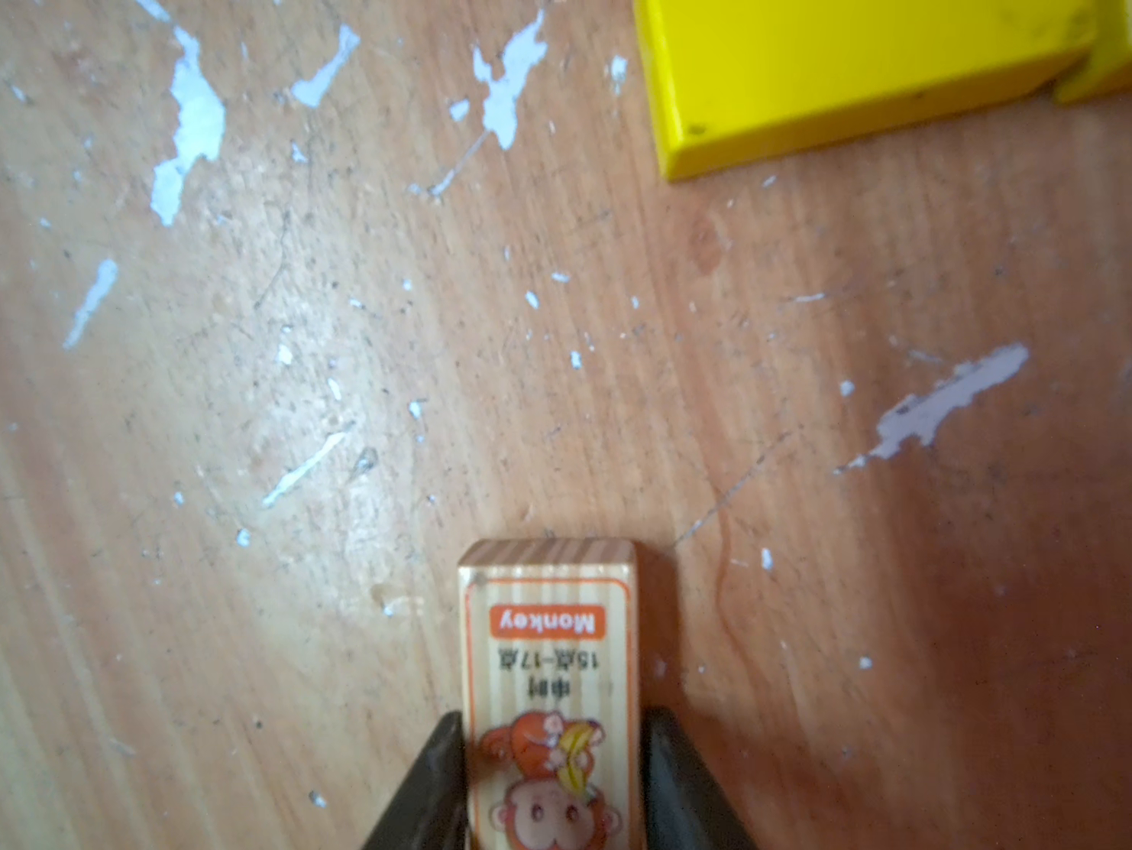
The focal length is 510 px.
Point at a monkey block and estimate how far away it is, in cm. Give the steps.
Location: (548, 636)
Edge pixels: (467, 731), (639, 726)
Apparent span = √((639 − 467)² + (731 − 726)²) = 172 px
Real span ≈ 2.8 cm
Distance = focal length × real span ÷ apparent span = 510 × 2.8 ÷ 172 = 8.3 cm
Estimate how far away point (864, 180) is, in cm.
8.7
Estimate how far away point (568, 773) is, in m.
0.08
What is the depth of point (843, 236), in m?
0.09
